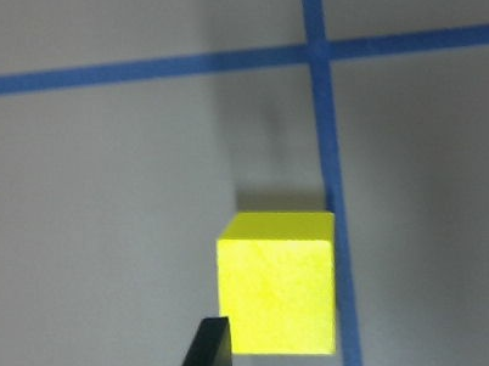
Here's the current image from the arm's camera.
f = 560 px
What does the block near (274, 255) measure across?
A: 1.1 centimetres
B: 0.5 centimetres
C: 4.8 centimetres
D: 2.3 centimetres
C
